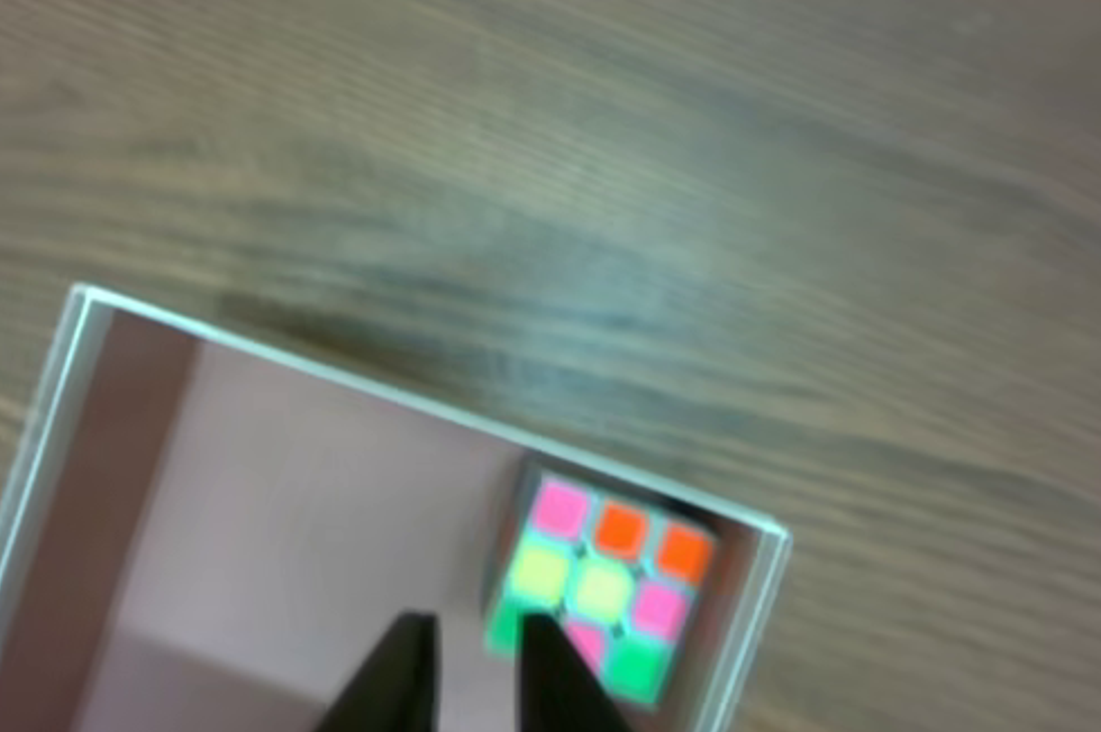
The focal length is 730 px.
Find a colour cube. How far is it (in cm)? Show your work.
Location: (607, 566)
Edges: (510, 555), (686, 618)
Apparent size = √((686 − 510)² + (618 − 555)²) = 187 px
Physical size ≈ 5.7 cm
Distance = focal length × physical size / apparent size = 730 × 5.7 / 187 = 22.3 cm
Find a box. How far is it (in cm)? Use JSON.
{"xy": [257, 501], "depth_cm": 27.7}
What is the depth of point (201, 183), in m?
0.27
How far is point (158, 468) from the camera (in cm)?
27.5
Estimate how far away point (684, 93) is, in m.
0.27
